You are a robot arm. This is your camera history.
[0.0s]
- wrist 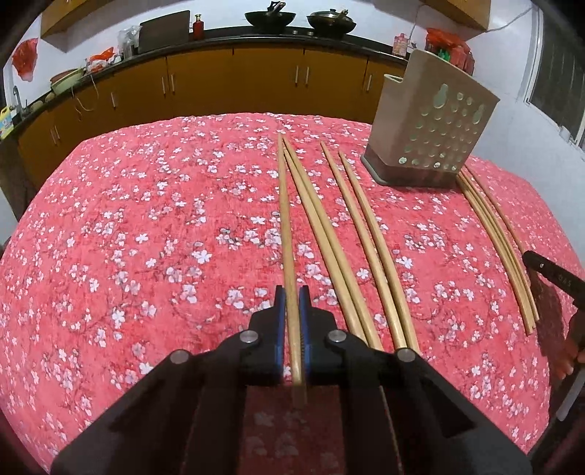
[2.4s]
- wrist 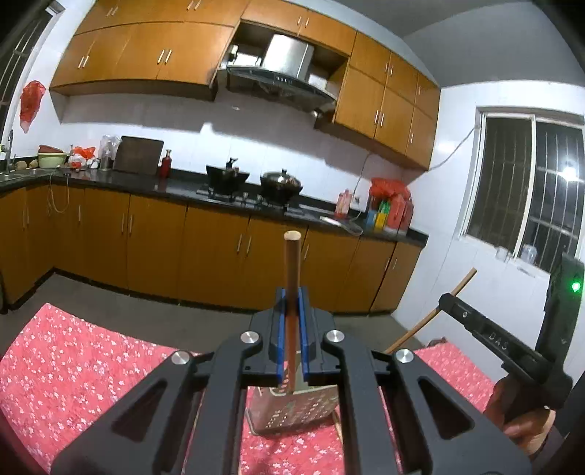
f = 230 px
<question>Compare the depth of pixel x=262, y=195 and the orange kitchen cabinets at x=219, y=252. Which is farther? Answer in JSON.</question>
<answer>{"result": "pixel x=262, y=195"}</answer>
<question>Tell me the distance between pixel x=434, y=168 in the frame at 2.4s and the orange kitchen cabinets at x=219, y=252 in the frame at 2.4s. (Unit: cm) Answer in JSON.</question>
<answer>{"result_cm": 202}</answer>
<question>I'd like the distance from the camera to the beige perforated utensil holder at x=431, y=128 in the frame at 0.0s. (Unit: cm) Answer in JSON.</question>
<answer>{"result_cm": 16}</answer>
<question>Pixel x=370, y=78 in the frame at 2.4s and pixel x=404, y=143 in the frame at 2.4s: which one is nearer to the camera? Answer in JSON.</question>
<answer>{"result": "pixel x=370, y=78 in the frame at 2.4s"}</answer>
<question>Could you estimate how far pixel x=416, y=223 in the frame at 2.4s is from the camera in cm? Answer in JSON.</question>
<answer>{"result_cm": 195}</answer>
